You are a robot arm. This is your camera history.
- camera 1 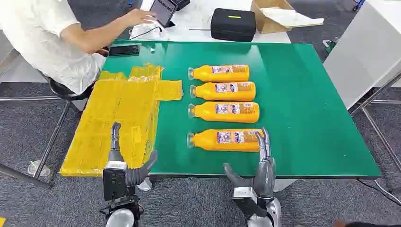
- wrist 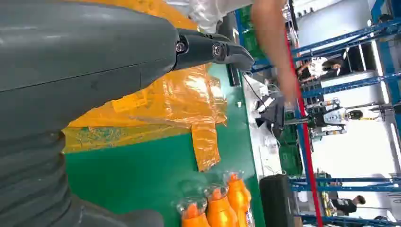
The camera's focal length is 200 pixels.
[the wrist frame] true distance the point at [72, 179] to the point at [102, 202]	47 mm
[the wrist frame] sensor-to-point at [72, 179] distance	224 mm
